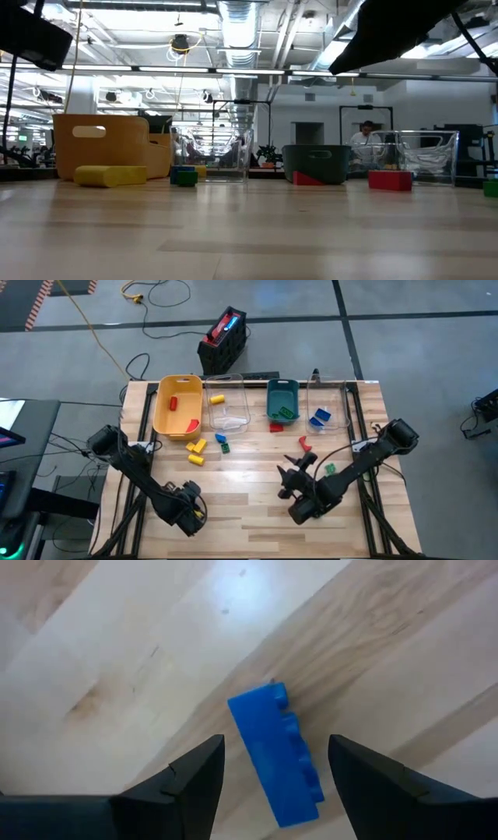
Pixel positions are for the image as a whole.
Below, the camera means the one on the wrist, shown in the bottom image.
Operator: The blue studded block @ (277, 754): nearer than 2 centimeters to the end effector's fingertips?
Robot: Yes
